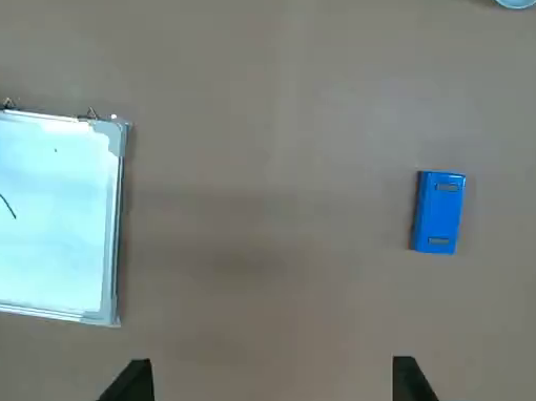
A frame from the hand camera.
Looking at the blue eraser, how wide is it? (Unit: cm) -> 5.7
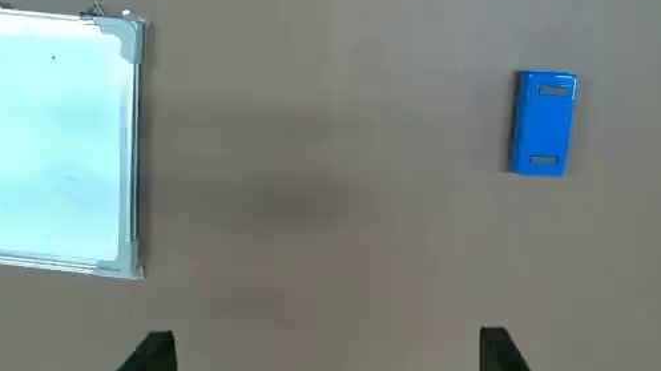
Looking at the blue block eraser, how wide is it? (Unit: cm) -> 5.7
